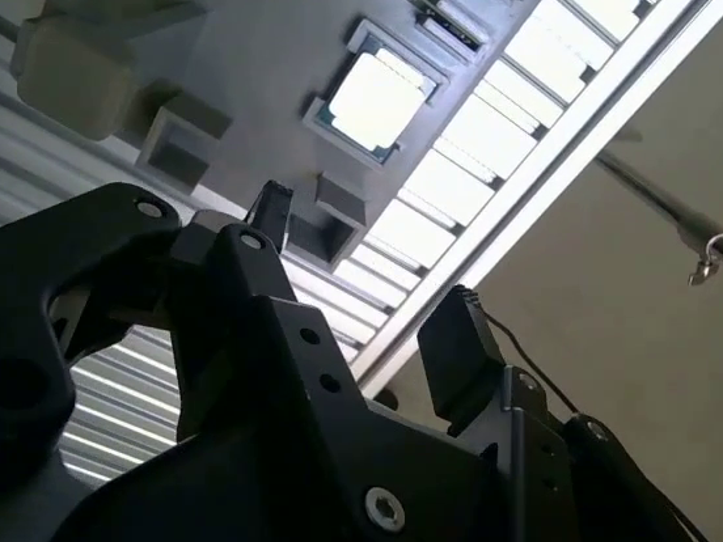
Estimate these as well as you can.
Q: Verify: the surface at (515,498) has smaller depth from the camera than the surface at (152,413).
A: yes
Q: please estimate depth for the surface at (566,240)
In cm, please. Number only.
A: 129.0
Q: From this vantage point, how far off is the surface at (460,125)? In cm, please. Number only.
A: 31.4
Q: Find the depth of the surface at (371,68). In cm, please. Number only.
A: 27.5
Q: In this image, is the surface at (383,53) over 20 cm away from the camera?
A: yes
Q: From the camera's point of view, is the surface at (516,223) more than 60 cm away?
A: no
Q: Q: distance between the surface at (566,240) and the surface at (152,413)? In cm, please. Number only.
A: 111.4
